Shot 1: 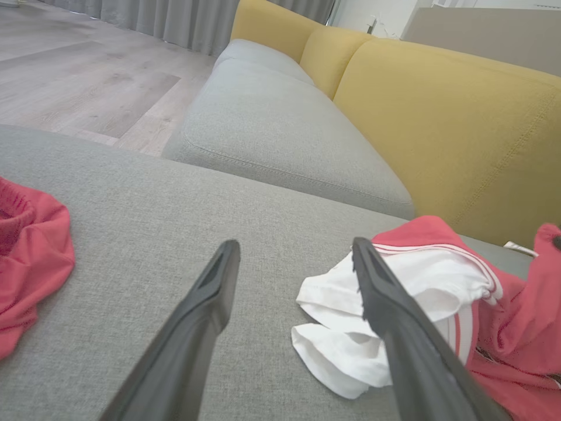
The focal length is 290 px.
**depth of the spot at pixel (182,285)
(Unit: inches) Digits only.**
8.2

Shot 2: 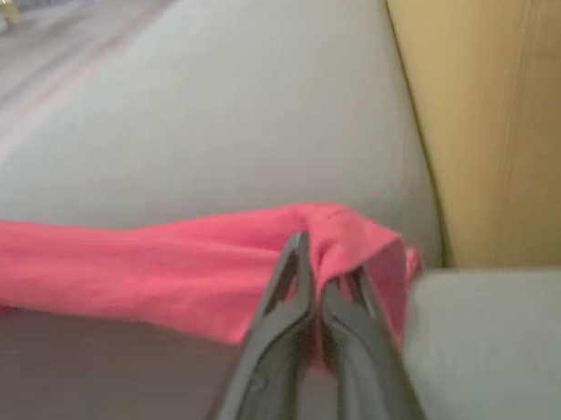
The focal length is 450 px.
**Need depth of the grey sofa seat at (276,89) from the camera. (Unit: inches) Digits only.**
23.8

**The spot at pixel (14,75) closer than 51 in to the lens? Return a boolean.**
false

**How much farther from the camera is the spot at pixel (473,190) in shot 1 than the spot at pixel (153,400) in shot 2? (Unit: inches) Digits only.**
13.0

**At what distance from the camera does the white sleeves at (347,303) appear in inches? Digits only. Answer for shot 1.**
8.3

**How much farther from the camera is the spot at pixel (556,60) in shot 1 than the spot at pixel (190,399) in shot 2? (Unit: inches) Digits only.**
20.2

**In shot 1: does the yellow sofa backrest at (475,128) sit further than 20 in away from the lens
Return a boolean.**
true

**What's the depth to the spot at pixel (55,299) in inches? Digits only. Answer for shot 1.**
6.8

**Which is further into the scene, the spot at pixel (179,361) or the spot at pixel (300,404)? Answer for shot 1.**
spot at pixel (300,404)

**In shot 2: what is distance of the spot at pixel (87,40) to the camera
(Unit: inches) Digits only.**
97.5

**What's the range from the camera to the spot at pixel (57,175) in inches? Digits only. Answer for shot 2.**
21.5

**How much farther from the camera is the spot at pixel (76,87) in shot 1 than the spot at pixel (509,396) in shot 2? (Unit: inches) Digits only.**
46.6

